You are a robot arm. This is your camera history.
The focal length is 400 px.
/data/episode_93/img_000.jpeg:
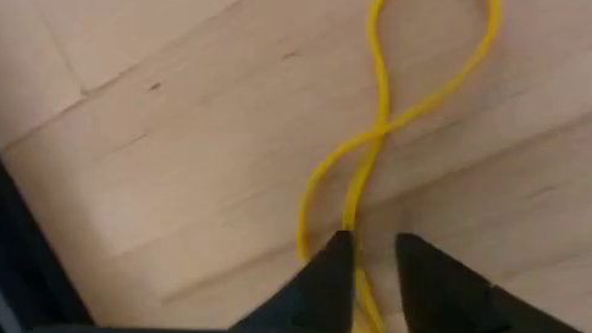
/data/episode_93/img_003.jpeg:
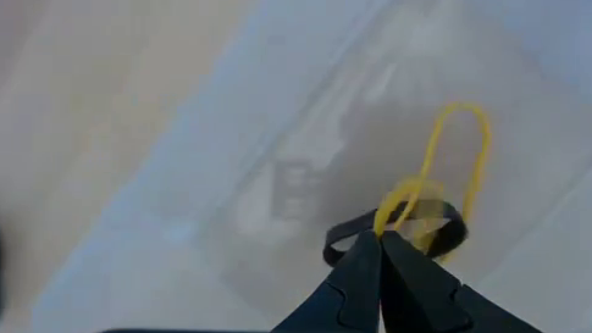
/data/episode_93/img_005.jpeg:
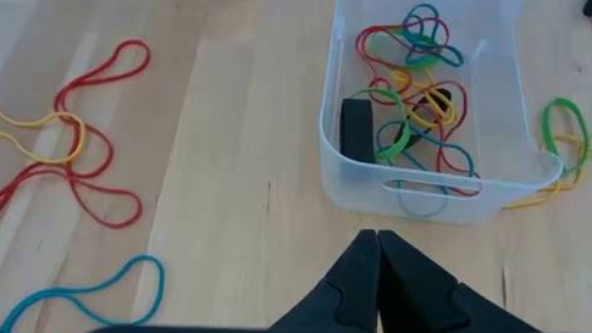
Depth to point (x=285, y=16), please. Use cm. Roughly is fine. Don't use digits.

Thirty-seven centimetres

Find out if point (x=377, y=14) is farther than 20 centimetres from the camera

Yep

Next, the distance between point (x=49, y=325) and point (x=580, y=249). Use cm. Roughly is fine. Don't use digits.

Thirty-five centimetres

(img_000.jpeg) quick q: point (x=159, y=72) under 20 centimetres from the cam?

Yep

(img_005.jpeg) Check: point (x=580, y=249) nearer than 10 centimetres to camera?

Nope

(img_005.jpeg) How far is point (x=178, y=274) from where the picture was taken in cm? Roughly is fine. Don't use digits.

Twenty-five centimetres

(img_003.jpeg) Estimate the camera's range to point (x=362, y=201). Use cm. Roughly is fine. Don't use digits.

Eighteen centimetres

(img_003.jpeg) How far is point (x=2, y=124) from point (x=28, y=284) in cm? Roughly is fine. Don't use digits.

Eight centimetres

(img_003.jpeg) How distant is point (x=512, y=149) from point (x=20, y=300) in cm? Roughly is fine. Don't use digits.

Twenty-five centimetres

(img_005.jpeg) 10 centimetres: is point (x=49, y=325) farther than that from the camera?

Yep

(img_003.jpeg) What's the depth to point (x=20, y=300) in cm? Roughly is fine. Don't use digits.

Twenty-one centimetres

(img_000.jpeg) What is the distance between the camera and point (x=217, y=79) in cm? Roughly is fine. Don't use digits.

Nine centimetres

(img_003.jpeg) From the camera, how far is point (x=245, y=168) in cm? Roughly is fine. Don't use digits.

Eighteen centimetres

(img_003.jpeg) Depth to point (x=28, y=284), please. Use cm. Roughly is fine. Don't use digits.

Twenty-one centimetres

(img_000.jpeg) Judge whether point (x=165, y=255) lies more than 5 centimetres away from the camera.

Yep

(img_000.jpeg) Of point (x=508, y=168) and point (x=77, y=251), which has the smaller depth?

Point (x=508, y=168)

